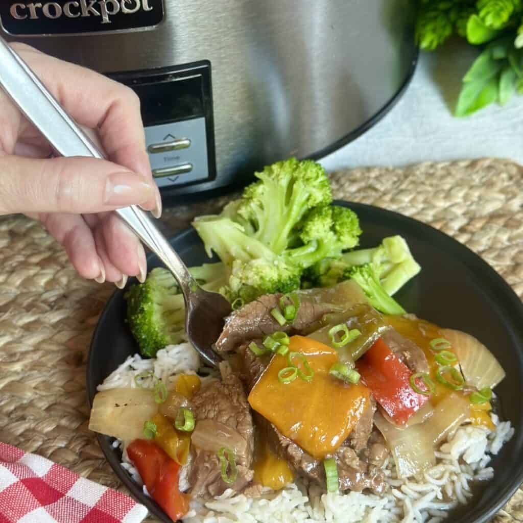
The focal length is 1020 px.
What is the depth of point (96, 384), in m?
0.486
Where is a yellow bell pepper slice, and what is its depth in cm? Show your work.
Pixel: (310, 400)
Edge pixels: (270, 362), (348, 435)
Size in the image = √((348 − 270)² + (435 − 362)²) = 107 px
True size ≈ 4.7 cm
Depth = focal length × true size ÷ size in the image = 1020 × 4.7 ÷ 107 = 44.8 cm
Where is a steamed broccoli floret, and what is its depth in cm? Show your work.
Pixel: (380, 260)
Edge pixels: (304, 274), (414, 260)
Size in the image = √((414 − 304)² + (274 − 260)²) = 111 px
True size ≈ 5.9 cm
Depth = focal length × true size ÷ size in the image = 1020 × 5.9 ÷ 111 = 54.2 cm
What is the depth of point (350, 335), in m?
0.465
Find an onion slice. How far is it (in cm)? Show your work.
Pixel: (122, 412)
Edge pixels: (89, 421), (157, 404)
Size in the image = √((157 − 89)² + (421 − 404)²) = 70 px
True size ≈ 3.2 cm
Depth = focal length × true size ÷ size in the image = 1020 × 3.2 ÷ 70 = 46.6 cm
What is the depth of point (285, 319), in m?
0.483
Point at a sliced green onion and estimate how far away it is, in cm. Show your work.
Pixel: (227, 465)
Edge pixels: (224, 447), (231, 484)
Size in the image = √((231 − 224)² + (484 − 447)²) = 38 px
True size ≈ 1.7 cm
Depth = focal length × true size ÷ size in the image = 1020 × 1.7 ÷ 38 = 45.6 cm
